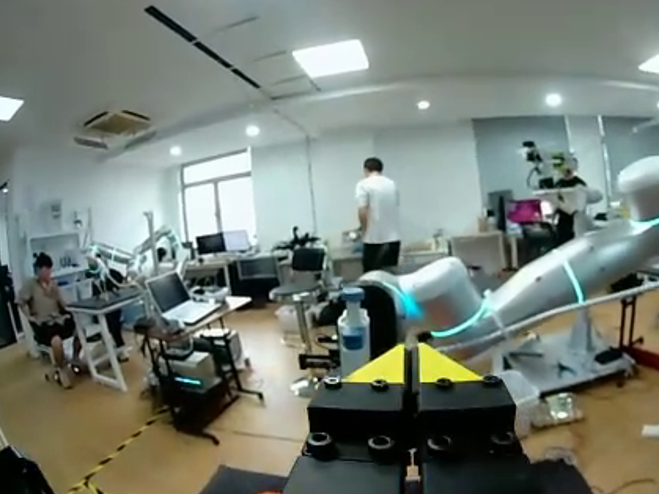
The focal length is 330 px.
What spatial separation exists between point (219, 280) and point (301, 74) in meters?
3.538

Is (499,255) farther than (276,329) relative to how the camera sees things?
Yes

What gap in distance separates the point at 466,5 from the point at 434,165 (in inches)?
124.57

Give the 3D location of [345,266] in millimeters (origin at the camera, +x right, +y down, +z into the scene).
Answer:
(177, 224, 3810)

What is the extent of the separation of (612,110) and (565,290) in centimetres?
577.7

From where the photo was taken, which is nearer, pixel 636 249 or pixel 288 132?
pixel 636 249

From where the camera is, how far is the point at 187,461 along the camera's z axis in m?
1.528

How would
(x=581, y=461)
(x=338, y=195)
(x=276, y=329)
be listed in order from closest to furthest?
1. (x=581, y=461)
2. (x=276, y=329)
3. (x=338, y=195)

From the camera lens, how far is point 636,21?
1.360 meters

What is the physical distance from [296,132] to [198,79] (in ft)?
7.439

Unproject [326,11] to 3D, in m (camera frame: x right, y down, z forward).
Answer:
(-0.117, -1.620, 1.925)

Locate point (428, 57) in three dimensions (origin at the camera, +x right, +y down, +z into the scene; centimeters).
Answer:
(87.1, -182.1, 272.8)

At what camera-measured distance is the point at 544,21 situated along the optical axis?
1.802 meters

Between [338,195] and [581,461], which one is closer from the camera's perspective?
[581,461]

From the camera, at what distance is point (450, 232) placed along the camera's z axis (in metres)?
4.837

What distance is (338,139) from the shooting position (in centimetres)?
503.5

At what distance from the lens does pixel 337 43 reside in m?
2.341

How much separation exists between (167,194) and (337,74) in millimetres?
4313

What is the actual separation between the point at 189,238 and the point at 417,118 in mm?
4487

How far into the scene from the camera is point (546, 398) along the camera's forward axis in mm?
1494

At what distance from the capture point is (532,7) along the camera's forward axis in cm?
165.0

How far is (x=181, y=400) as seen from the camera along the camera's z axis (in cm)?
205.6

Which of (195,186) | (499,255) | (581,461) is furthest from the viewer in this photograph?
(195,186)
